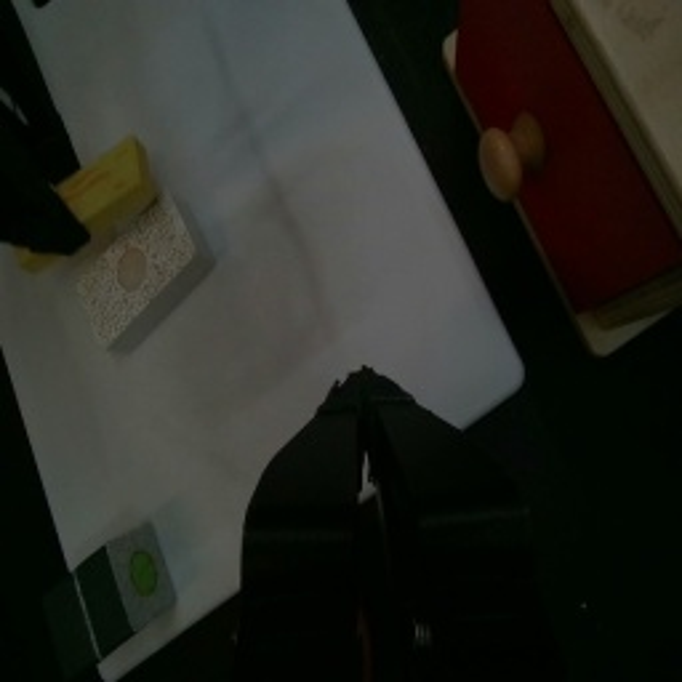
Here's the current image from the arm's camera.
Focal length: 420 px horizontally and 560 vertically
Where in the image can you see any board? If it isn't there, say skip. (347, 214)
